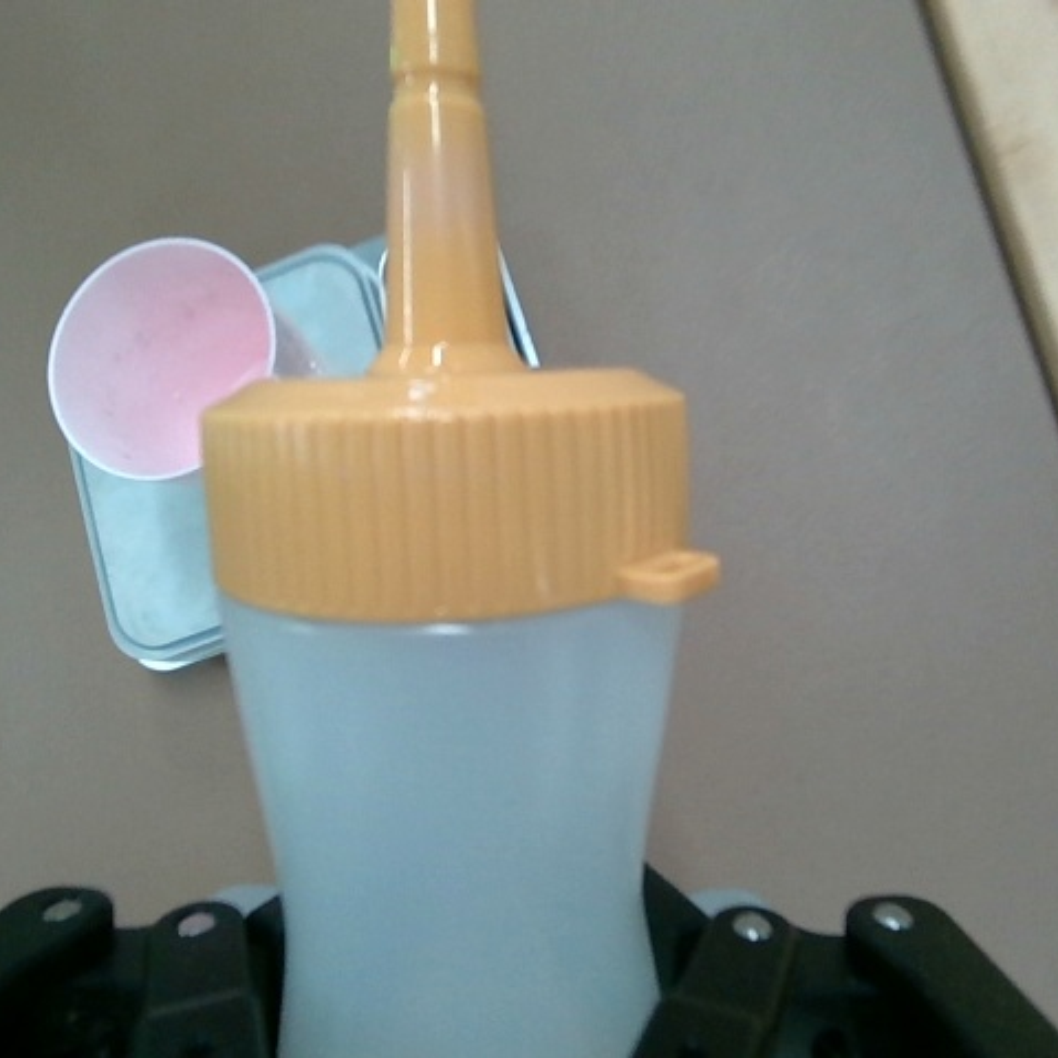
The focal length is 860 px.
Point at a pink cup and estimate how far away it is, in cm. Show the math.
Pixel: (168, 329)
Edges: (79, 453), (233, 255)
Span in the image = sqrt((233 - 79)**2 + (453 - 255)**2) = 251 px
Physical span ~ 7.5 cm
Depth = focal length * physical span / span in the image = 860 * 7.5 / 251 = 25.7 cm
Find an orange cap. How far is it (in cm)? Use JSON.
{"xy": [457, 483], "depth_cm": 7.1}
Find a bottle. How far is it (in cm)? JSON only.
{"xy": [457, 571], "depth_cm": 7.2}
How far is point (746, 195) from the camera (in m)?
0.356
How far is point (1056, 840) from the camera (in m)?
0.310
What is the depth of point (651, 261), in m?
0.360
